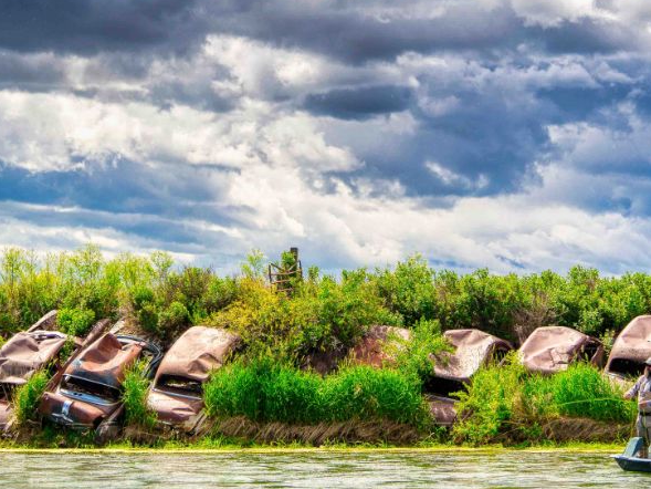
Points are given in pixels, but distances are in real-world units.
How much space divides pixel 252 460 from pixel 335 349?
667 centimetres

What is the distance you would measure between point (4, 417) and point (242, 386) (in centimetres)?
565

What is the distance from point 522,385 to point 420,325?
3262 mm

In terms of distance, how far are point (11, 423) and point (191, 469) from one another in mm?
7525

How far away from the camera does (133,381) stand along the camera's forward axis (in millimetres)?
30129

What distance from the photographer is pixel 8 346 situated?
103ft

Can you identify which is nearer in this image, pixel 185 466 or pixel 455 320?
pixel 185 466

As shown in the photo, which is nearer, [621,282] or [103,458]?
[103,458]

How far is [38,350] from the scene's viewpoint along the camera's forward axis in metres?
31.4

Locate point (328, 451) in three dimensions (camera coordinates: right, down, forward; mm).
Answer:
(82, 4596, 28599)

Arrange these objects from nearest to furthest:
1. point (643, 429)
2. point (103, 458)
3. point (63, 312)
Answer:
1. point (643, 429)
2. point (103, 458)
3. point (63, 312)

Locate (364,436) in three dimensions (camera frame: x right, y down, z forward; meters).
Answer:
(0.90, 4.45, 29.87)

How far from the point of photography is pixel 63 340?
31788mm

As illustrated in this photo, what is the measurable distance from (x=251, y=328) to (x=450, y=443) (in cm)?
581

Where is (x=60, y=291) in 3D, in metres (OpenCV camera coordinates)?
(-7.45, 1.32, 36.54)

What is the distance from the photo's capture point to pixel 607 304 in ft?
113

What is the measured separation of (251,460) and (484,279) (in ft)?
37.2

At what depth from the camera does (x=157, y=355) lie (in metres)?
32.6

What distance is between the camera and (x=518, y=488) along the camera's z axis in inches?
801

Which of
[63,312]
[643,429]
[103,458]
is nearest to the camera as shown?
[643,429]

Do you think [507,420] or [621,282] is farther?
[621,282]

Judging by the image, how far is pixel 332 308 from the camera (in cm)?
3292

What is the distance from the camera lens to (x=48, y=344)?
31.7 meters
